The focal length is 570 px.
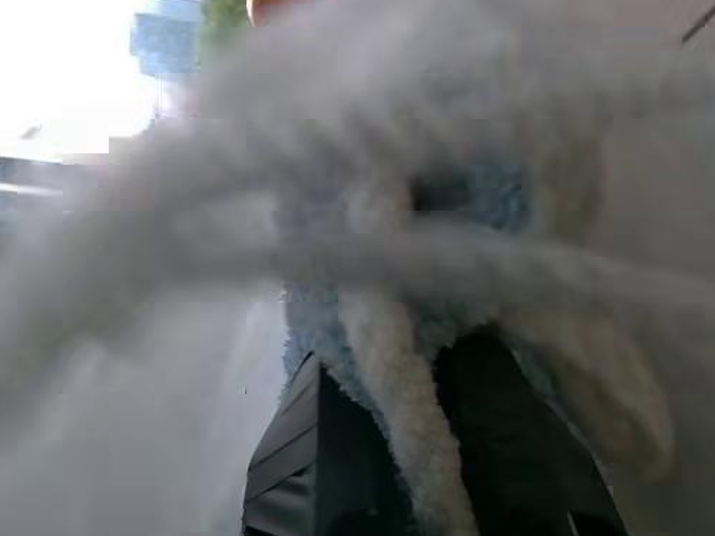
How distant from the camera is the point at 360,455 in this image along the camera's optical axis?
56 millimetres

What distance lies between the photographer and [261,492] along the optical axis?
59mm

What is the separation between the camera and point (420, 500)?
0.185ft

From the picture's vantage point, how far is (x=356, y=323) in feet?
0.203

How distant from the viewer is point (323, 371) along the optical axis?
0.064 metres

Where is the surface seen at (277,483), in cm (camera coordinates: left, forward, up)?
(0.8, 5.8, -2.3)

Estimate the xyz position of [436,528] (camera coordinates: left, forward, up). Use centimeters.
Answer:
(-0.8, 5.5, -2.6)

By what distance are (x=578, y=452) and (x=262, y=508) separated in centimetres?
3.3

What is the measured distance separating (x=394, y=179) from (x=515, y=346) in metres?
0.028

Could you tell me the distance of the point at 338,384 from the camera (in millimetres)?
63

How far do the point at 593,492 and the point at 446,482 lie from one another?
0.047ft

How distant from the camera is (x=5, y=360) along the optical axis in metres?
0.163

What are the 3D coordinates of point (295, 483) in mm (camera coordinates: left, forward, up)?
(6, 55, -21)

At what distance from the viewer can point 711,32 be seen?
4.49 inches

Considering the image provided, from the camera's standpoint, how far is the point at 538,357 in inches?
3.07
